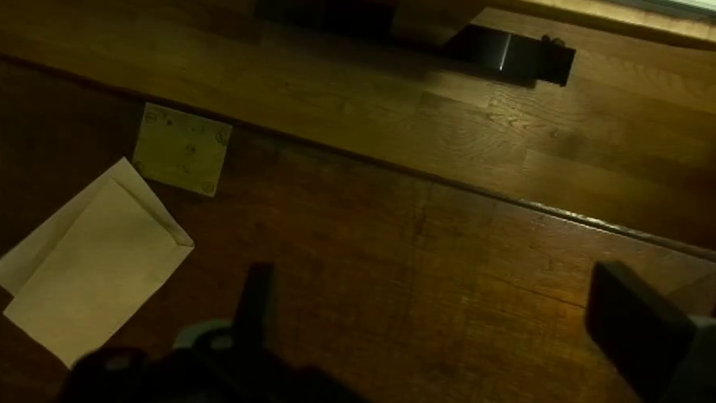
- Is the gap between the camera and the spot at pixel (x=258, y=133) smaller than 1.2 metres? Return a boolean.
- true
- Which has the lower depth value, the spot at pixel (x=599, y=333) or the bench at (x=420, y=272)?
- the spot at pixel (x=599, y=333)
- Distance between the spot at pixel (x=332, y=321) and the bench at (x=420, y=272) please
Round it.
- 0.09 metres
